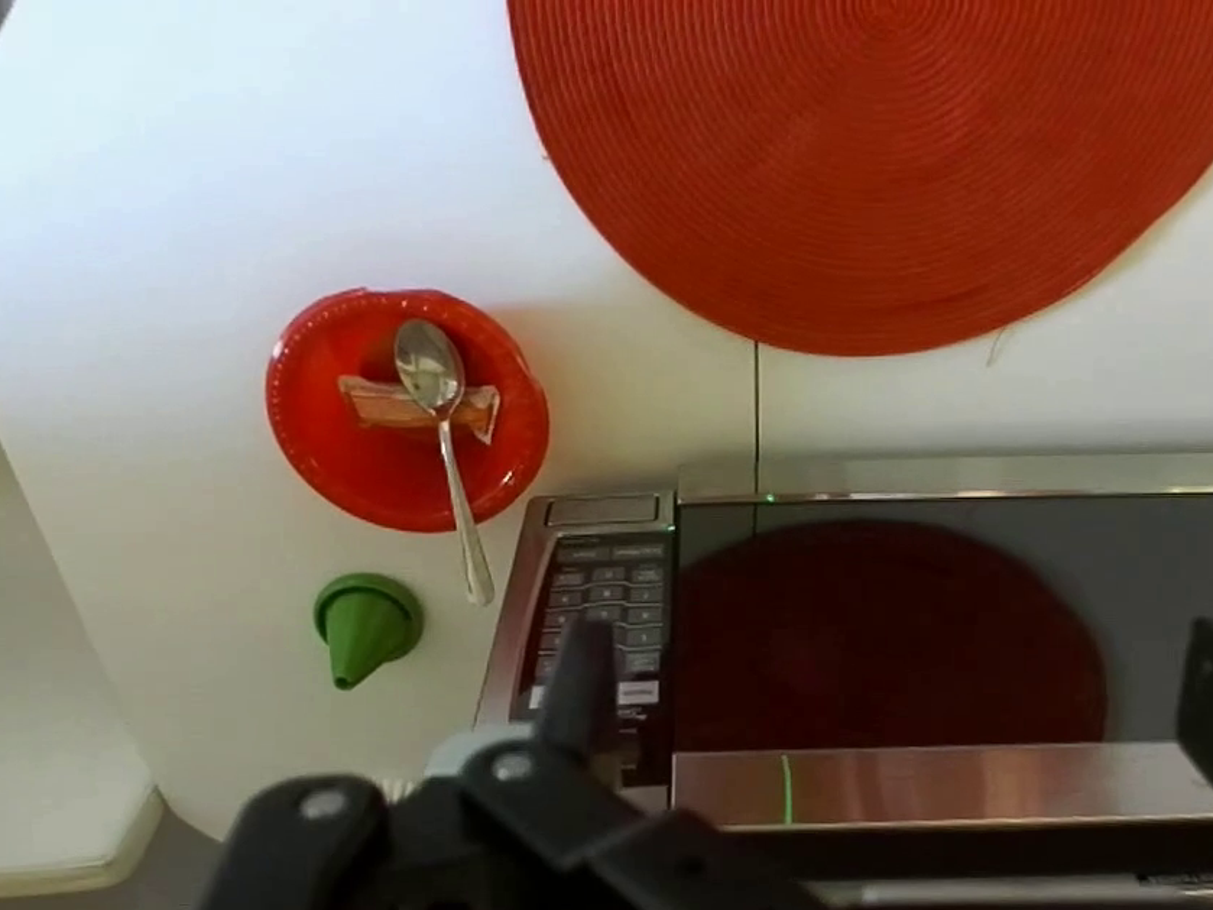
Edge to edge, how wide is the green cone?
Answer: ~66 mm
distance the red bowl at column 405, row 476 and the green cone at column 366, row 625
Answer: ~114 mm
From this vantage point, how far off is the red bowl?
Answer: ~618 mm
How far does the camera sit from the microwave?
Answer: ~401 mm
